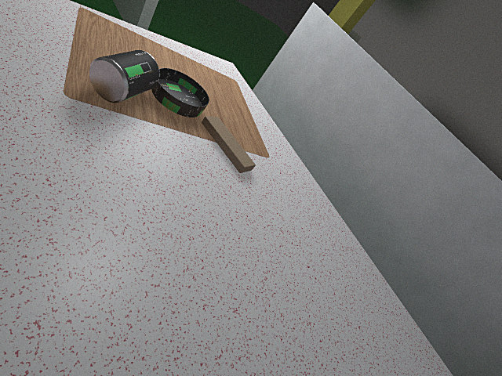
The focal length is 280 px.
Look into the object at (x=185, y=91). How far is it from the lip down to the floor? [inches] 1.1
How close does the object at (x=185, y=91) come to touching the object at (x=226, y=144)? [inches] 0.6
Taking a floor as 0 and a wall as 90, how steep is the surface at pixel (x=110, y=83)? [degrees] 90
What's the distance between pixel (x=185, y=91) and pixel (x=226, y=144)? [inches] 7.3
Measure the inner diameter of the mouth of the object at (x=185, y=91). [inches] 4.8
